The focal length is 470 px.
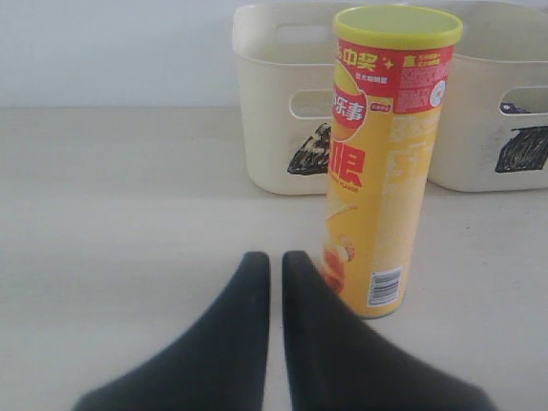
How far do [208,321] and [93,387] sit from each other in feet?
0.862

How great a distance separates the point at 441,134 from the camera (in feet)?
1.505

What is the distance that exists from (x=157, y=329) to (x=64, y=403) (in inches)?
2.81

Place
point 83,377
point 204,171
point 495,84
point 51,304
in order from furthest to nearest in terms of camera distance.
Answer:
point 204,171 → point 495,84 → point 51,304 → point 83,377

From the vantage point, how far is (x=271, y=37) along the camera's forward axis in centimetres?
60.2

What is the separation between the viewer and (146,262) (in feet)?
1.319

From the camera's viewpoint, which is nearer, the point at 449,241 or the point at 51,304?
the point at 51,304

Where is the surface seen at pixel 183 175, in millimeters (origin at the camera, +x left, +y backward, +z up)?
(100, -519, 33)

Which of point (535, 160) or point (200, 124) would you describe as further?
point (200, 124)

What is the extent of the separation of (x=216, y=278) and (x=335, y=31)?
0.731 ft

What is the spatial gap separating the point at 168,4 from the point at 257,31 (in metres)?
0.122

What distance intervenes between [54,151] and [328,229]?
0.394 metres

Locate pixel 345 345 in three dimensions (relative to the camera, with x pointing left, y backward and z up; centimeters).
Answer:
(-1.1, -7.3, -2.1)

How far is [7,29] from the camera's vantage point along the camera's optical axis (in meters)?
0.608

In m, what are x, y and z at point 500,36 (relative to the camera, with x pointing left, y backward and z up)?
(-0.287, -0.585, 0.214)

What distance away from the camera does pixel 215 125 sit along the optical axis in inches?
24.78

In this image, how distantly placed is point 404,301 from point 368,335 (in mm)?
305

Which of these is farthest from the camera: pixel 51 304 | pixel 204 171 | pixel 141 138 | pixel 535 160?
pixel 141 138

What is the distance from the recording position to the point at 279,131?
43.1cm

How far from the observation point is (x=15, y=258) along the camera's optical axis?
40.7cm

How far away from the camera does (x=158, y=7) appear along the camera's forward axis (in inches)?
23.40

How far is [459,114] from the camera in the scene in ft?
1.418

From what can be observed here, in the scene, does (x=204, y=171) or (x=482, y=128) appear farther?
(x=204, y=171)
